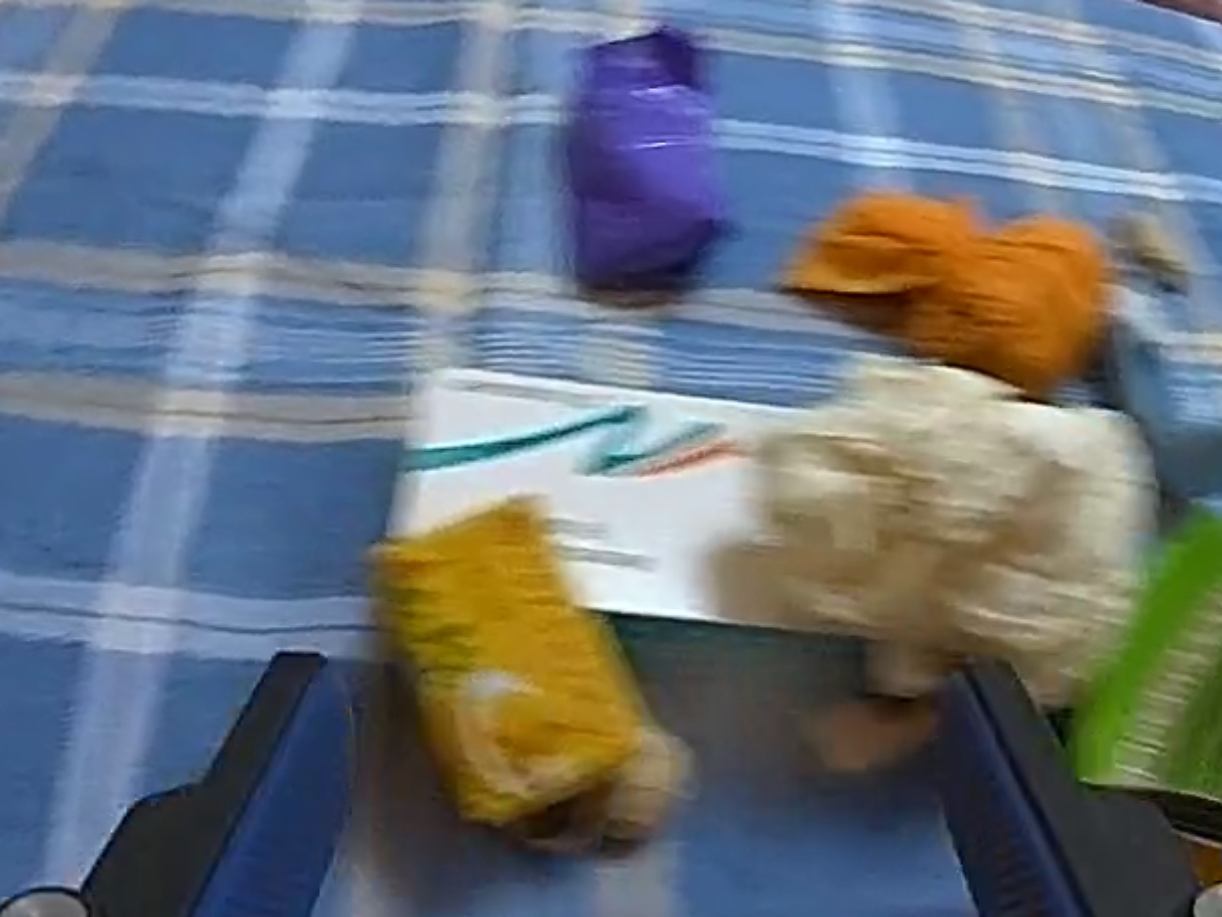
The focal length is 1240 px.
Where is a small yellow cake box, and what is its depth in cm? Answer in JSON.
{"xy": [533, 714], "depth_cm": 16.5}
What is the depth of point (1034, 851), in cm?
8.6
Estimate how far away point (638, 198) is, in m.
0.266
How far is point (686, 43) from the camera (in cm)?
29.4
